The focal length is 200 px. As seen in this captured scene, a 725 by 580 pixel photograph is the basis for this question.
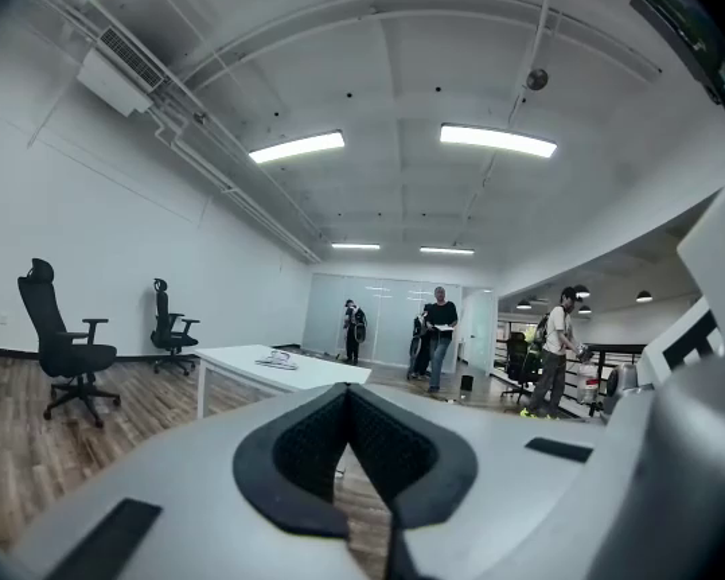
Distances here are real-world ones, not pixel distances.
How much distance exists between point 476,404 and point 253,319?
4.333 metres

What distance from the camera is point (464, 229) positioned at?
446.6cm

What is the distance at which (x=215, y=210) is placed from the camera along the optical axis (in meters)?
2.783

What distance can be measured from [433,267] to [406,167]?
2.901 meters

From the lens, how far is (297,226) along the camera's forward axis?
193.73 inches

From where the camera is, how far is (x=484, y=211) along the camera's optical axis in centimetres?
409.1

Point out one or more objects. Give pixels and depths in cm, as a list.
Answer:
- pack [276,361]: 95.1 cm

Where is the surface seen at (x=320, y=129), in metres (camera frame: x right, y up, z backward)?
(-0.576, 2.394, -2.510)

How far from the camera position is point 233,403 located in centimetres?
169.6

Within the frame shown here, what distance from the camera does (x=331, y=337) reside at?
18.095ft

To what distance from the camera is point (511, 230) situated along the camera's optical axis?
434.4cm

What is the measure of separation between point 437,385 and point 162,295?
4.304m

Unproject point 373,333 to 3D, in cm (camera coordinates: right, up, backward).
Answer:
(29.4, -115.0, -535.6)

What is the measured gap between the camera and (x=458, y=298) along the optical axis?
16.835ft

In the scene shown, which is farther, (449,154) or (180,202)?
(449,154)

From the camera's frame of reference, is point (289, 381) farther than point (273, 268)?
No

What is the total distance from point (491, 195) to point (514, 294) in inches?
101.57

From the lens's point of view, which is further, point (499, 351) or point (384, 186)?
point (499, 351)
